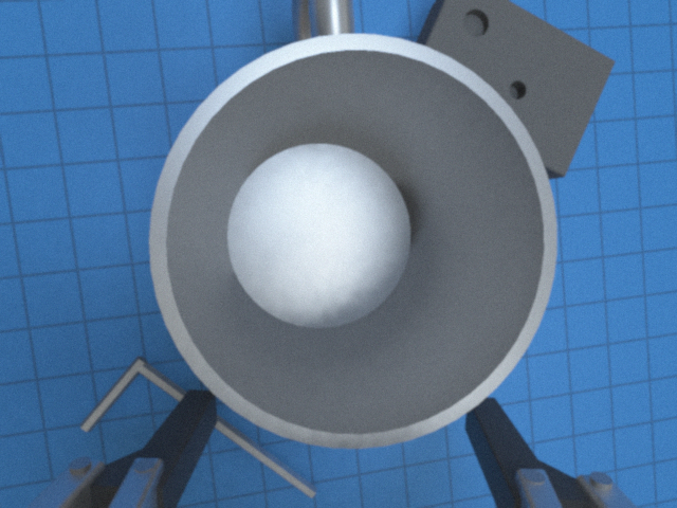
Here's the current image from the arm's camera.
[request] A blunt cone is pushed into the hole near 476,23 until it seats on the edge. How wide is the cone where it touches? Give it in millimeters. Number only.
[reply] 9
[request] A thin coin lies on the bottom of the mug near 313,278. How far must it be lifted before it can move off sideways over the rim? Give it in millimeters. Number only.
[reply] 81
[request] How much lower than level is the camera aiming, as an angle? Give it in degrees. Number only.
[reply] 81
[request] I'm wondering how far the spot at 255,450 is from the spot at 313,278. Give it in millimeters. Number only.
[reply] 67
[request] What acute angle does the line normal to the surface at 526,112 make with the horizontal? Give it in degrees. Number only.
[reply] 90
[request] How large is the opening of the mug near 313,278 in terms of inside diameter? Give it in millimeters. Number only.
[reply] 77
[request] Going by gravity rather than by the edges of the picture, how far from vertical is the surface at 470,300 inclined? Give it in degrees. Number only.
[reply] 3
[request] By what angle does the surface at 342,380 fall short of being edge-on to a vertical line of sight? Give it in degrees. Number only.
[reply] 3
